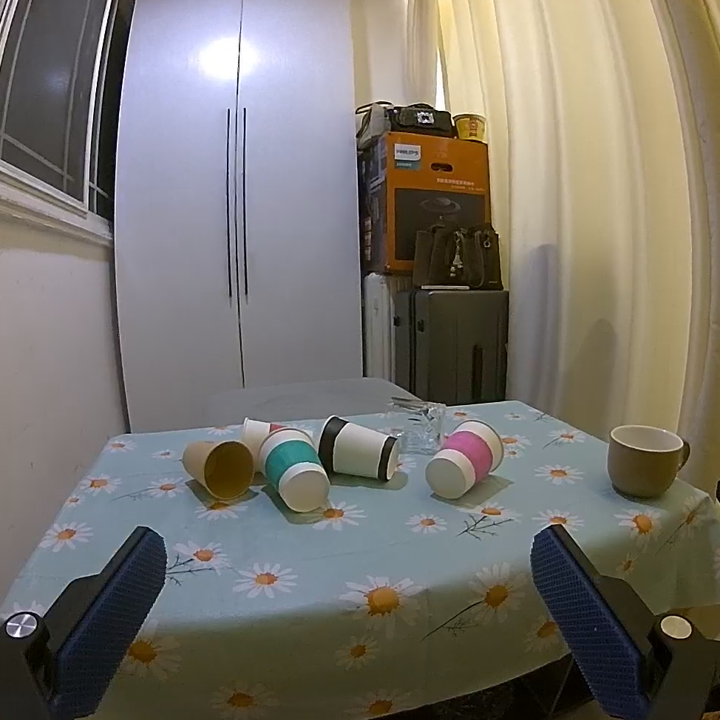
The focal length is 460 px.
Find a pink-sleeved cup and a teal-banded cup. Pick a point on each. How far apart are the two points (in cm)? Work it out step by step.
Pink-sleeved cup: pixel (470, 454), depth ≈ 51.5 cm
Teal-banded cup: pixel (290, 457), depth ≈ 50.9 cm
Difference across the image ≈ 20.6 cm
Depth difference = 51.5 - 50.9 = 0.6 cm
Total distance = √(difference across the image² + depth difference²) = √(20.6² + 0.6²) = 20.6 cm
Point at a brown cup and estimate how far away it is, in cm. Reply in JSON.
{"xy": [647, 457], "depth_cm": 44.8}
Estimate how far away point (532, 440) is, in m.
0.69
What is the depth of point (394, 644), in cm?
35.2
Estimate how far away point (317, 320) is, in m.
1.86
